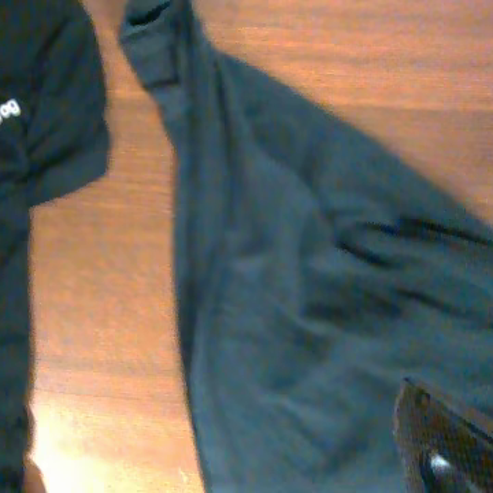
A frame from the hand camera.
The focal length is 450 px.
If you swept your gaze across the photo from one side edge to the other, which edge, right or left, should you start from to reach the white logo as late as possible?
right
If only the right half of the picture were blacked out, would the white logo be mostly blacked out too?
no
